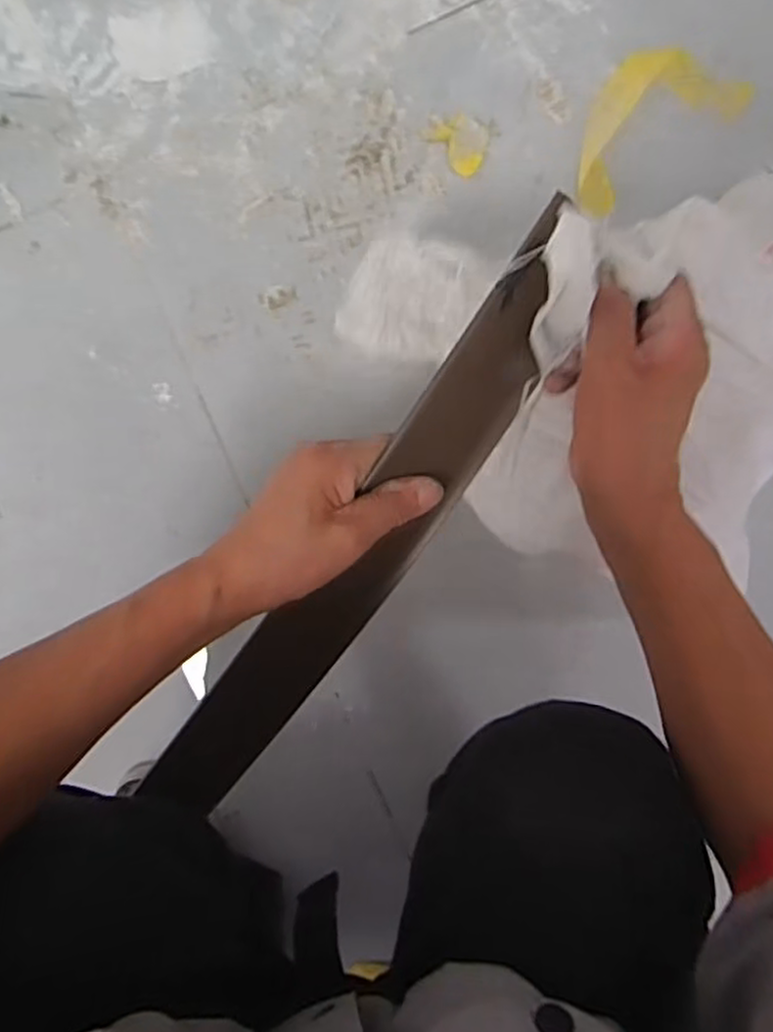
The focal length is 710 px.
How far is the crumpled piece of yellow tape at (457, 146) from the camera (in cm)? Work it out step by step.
Opposite edges: (460, 114), (460, 177)
True size ≈ 5.3 cm
Size in pixels = 177 - 114 = 63 px
Depth = focal length · true size / size in pixels = 710 · 5.3 / 63 = 59.7 cm
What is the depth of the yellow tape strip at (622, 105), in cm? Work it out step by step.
Opposite edges: (582, 208), (746, 82)
True size ≈ 17.3 cm
Size in pixels = √((746 - 582)² + (208 - 82)²) = 207 px
Depth = focal length · true size / size in pixels = 710 · 17.3 / 207 = 59.3 cm
